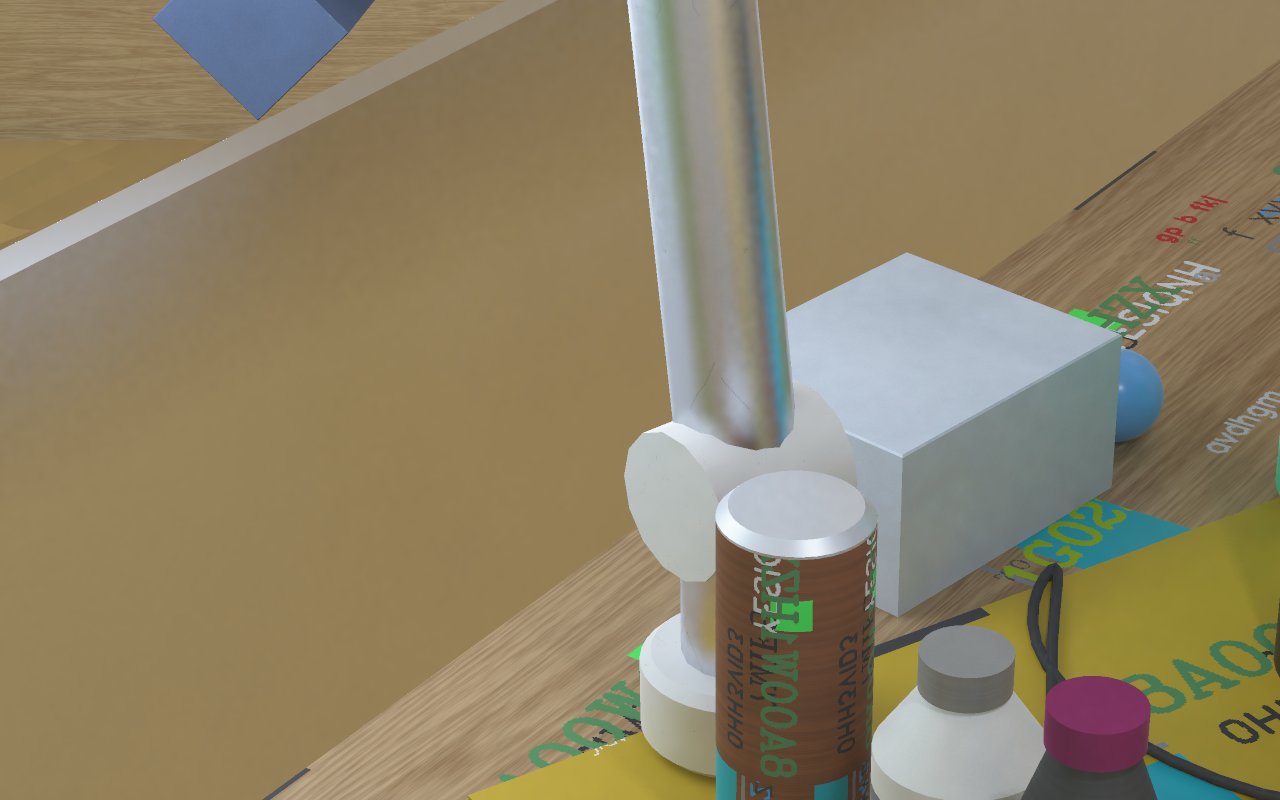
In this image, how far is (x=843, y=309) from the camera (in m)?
1.270

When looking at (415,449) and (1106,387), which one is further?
(415,449)

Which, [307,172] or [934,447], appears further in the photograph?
[307,172]

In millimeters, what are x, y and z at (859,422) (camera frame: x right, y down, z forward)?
(84, 9, 1185)

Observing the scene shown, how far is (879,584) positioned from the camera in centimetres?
119.7

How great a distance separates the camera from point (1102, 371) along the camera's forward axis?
4.088ft

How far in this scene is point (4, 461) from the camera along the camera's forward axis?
1.227 meters

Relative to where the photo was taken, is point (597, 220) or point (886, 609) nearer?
point (886, 609)

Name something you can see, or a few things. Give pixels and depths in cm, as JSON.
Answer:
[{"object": "box", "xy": [958, 414], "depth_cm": 119.0}]

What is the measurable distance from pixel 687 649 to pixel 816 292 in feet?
2.156

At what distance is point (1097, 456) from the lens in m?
1.265

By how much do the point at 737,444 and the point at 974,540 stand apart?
0.197 m

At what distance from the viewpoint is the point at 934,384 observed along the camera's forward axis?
1.212 meters

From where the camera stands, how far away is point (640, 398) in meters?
1.612

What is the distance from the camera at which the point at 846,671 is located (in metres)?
1.014

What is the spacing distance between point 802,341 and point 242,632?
1.014ft

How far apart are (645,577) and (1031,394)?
169 mm

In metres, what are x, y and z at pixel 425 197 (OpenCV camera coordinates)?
(-0.098, -0.093, 1.410)
